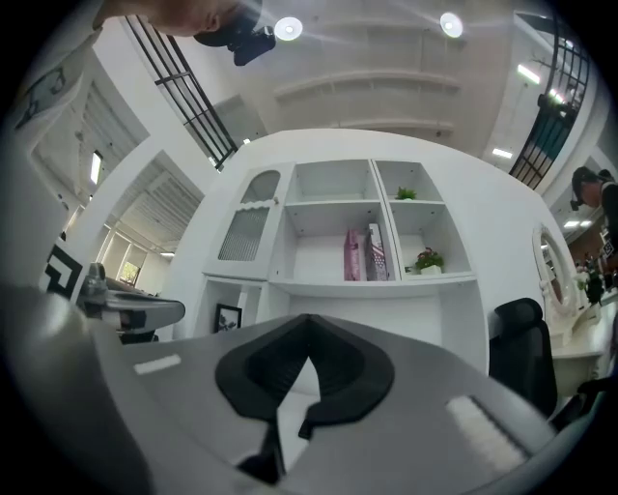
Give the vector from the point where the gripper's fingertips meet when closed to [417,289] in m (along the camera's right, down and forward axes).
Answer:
(0.360, 0.095, 0.300)

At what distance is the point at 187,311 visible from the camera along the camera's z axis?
2.440ft

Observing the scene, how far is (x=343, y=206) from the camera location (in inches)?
22.19

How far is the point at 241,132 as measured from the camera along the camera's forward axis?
318.3 centimetres

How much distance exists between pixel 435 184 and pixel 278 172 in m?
0.764

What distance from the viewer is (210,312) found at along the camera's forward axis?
1.583 ft

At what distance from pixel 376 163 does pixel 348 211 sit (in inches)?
12.62

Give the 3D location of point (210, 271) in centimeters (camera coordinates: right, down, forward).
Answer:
(-38.2, 10.1, 48.8)

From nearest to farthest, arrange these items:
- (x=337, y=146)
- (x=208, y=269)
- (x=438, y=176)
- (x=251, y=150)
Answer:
(x=208, y=269)
(x=438, y=176)
(x=337, y=146)
(x=251, y=150)

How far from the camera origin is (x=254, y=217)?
58.2cm

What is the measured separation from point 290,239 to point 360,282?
37.7 cm

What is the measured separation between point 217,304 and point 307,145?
1.690 m

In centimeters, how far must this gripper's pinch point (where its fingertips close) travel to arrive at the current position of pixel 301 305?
56.6

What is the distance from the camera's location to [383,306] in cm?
54.9

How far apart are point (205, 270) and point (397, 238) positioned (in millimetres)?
707

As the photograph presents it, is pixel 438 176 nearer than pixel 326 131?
Yes

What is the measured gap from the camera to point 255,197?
25.40 inches

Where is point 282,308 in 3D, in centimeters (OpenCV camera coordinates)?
(-11.0, 25.4, 54.5)

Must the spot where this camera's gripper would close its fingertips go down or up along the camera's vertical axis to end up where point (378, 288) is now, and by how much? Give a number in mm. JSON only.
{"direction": "down", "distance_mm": 79}

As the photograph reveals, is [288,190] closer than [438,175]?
Yes

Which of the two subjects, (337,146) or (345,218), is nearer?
(345,218)

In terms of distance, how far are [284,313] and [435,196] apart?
0.829 m

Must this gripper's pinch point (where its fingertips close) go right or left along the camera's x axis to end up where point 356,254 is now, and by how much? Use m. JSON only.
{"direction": "right", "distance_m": 0.176}

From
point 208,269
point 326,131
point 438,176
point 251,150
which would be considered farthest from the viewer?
point 251,150

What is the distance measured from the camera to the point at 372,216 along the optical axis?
23.25 inches

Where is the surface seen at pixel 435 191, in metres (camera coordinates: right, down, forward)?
(0.559, -0.237, 0.515)

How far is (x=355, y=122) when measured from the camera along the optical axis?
338.0cm
